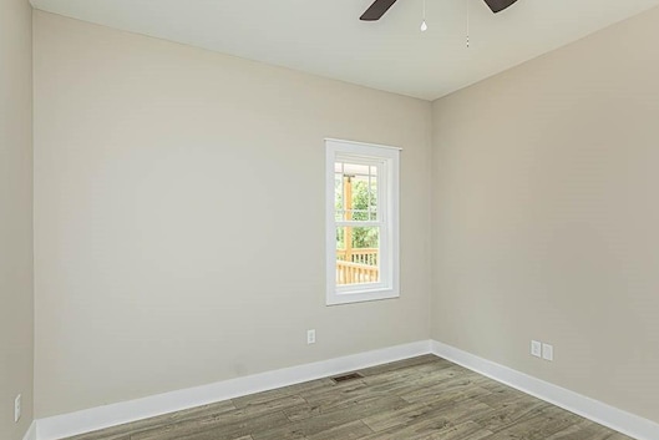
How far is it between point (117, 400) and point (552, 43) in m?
4.16

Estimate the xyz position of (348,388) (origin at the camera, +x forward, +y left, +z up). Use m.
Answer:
(3.18, -0.16, -1.46)

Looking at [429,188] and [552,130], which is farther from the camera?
[429,188]

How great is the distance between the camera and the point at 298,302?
3.33m

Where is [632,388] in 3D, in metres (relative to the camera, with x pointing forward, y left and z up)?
(2.44, -2.02, -1.12)

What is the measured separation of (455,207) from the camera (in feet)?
12.7

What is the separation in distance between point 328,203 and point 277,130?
0.82 m

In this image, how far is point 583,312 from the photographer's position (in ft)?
8.94

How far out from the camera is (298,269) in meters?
3.35

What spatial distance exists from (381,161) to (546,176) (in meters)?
1.55

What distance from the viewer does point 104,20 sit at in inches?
101

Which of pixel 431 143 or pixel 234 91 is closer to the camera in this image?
pixel 234 91

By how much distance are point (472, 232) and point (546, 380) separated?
1408mm

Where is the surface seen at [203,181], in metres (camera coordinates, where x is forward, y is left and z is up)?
(2.94, 1.00, 0.31)

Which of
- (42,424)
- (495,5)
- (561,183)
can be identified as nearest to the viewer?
(495,5)

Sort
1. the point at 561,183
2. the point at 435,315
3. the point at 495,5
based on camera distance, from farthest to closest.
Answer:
the point at 435,315
the point at 561,183
the point at 495,5

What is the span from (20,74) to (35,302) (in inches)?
55.2

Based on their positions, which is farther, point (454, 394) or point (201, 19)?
point (454, 394)

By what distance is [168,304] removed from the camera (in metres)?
2.79

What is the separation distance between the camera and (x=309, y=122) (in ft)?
11.2

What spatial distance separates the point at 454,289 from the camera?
12.7 ft

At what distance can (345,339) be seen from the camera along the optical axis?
3.59 meters

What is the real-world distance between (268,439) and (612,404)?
7.81 feet
